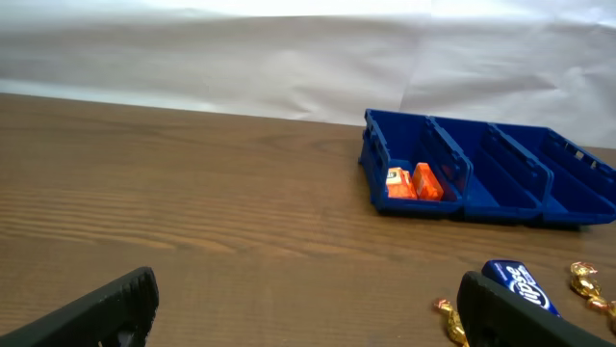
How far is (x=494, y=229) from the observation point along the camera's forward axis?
1.287 feet

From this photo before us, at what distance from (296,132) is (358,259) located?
0.30m

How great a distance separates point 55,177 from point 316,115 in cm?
42.3

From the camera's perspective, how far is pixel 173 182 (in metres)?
0.41

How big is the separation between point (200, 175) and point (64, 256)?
6.98 inches

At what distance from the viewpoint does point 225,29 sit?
530 millimetres

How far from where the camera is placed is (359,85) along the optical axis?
1.886ft

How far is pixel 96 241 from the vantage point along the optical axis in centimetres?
31.6

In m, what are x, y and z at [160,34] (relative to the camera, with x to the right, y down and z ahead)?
(-0.244, -0.242, 0.536)

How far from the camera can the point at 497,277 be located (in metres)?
0.30

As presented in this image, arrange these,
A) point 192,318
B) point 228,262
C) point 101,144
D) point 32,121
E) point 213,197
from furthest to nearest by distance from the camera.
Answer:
point 32,121 > point 101,144 > point 213,197 > point 228,262 > point 192,318

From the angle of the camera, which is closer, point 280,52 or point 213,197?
point 213,197

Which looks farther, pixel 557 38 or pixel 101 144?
pixel 557 38

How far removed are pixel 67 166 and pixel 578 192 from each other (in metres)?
0.69

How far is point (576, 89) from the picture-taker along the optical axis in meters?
0.58

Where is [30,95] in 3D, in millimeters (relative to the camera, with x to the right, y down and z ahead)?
(-520, -151, 594)

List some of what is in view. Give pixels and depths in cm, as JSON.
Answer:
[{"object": "mint box", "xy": [521, 285], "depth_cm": 28.9}, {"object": "tray", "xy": [500, 197], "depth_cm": 43.3}]

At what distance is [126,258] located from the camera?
0.992 feet
